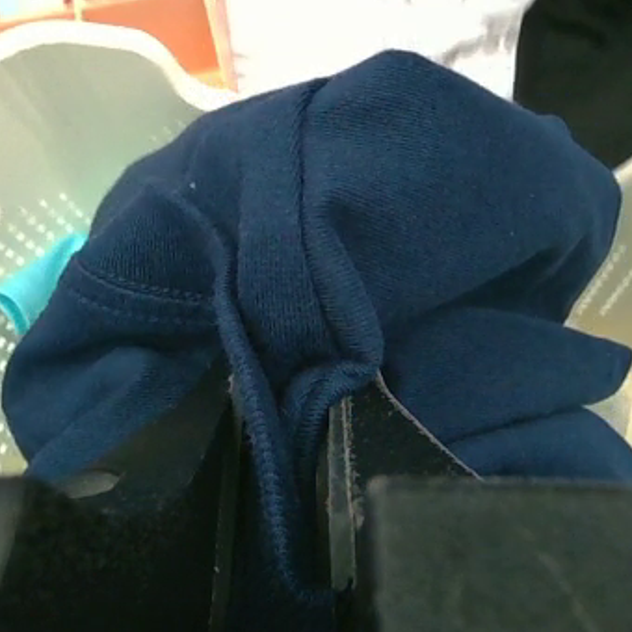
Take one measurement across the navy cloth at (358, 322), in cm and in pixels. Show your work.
Actual size ~ 14.2 cm
Edge pixels: (19, 449), (616, 227)
Apparent size = sqrt((616 - 19)**2 + (449 - 227)**2) = 637 px
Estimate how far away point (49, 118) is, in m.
0.352
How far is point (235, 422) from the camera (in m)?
0.098
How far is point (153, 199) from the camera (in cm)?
13.0
